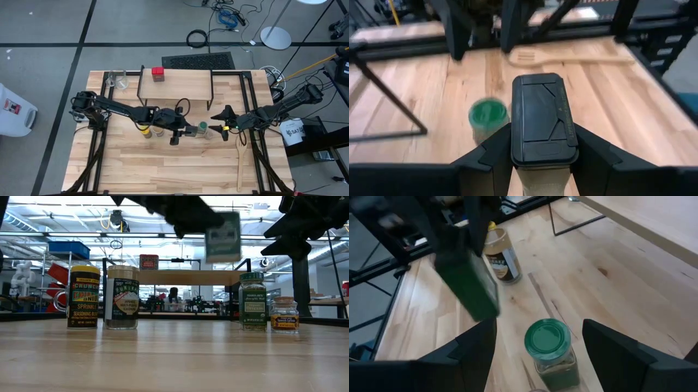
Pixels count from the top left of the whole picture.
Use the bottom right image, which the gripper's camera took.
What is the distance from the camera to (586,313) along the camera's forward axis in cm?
29.6

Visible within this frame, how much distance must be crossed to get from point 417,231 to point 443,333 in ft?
0.697

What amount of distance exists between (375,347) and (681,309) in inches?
22.87

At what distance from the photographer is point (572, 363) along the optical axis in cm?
17.0

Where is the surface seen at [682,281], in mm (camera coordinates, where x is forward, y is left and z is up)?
(287, -259, 23)

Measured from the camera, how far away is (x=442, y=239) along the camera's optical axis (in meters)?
0.160

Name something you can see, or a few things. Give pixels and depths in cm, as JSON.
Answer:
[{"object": "green-lidded jar", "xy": [551, 351], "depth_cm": 15.9}]

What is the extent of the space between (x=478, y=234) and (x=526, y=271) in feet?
0.845

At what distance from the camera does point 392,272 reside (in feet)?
2.069

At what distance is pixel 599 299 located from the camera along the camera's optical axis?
30.9 centimetres

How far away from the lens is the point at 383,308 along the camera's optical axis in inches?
74.35

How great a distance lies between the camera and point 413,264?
615 millimetres

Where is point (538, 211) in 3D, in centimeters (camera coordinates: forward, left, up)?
(62.6, -5.0, 30.1)

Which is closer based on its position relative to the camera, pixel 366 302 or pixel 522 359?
pixel 522 359

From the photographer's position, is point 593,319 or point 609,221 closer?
point 593,319

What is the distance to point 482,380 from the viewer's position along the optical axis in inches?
3.20

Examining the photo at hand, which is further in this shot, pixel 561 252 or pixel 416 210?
pixel 561 252

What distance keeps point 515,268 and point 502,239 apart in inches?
2.77
